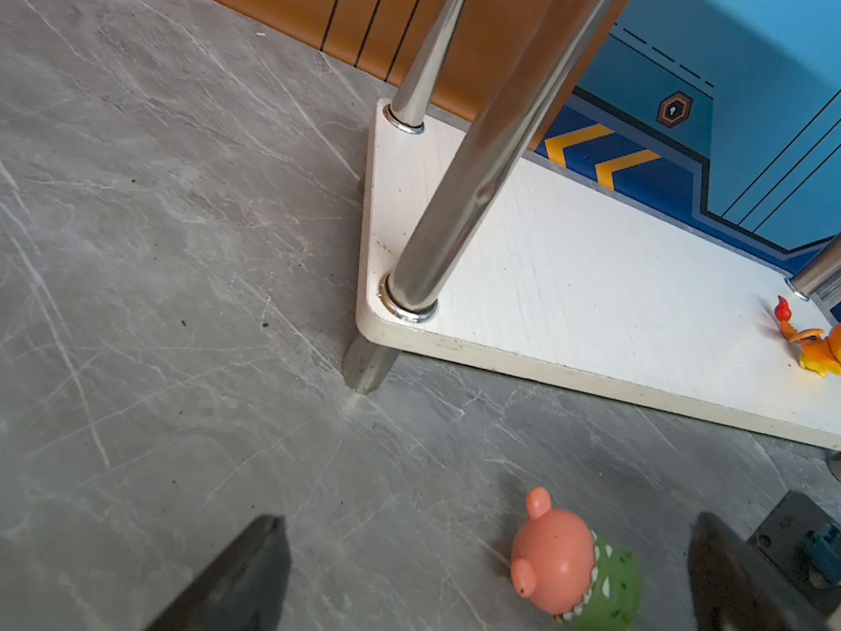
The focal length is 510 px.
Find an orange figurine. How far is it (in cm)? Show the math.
Position in the image: (579, 577)
Opposite edges: (518, 531), (633, 617)
Span in the image = √((633 - 518)² + (617 - 531)²) = 144 px
Actual span ≈ 6.3 cm
Distance from the camera = focal length · actual span / span in the image = 510 · 6.3 / 144 = 22.3 cm
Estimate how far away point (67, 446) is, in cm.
19.6
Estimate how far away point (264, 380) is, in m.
0.254
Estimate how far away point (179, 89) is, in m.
0.366
